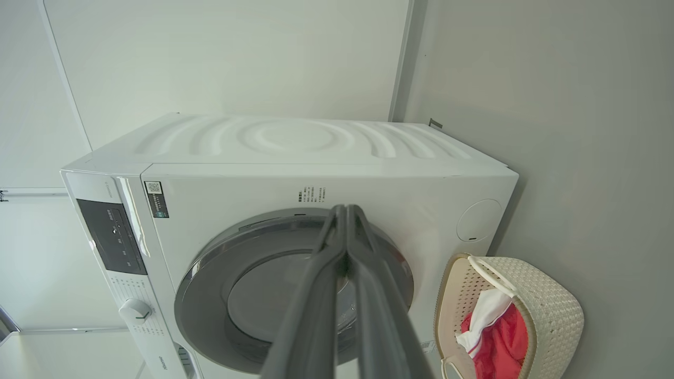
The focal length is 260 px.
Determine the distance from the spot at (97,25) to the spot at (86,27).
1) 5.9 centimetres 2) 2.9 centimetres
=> 2
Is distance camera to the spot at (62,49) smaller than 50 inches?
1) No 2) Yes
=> 2
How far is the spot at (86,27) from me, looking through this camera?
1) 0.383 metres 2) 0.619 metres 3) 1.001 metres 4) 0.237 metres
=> 2
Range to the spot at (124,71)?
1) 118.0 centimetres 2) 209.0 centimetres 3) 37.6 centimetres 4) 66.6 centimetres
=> 4
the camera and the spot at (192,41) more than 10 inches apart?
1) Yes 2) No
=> 1
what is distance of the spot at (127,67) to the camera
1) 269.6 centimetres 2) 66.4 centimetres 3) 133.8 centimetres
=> 2
